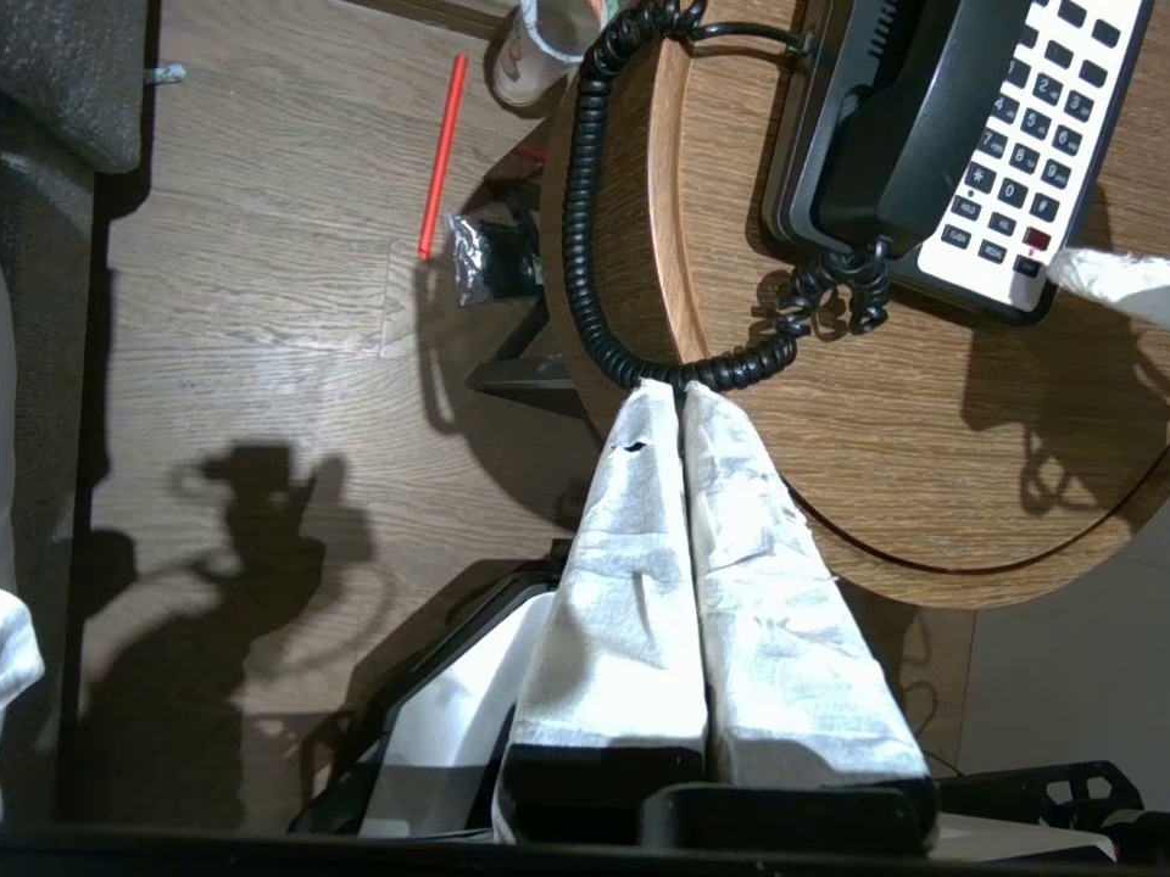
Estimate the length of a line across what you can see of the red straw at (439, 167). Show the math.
Physical size ≈ 24.1 cm
Edge pixels: (422, 260), (461, 54)
Apparent size = √((461 - 422)² + (260 - 54)²) = 210 px
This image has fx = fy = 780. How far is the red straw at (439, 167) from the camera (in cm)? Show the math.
Distance from the camera = focal length · physical size / apparent size = 780 · 24.1 / 210 = 89.5 cm
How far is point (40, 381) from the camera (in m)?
0.546
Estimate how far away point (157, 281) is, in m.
0.776
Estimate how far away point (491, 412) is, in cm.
90.9
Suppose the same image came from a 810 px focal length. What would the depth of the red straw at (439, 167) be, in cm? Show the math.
Distance from the camera = focal length · physical size / apparent size = 810 · 24.1 / 210 = 93.0 cm
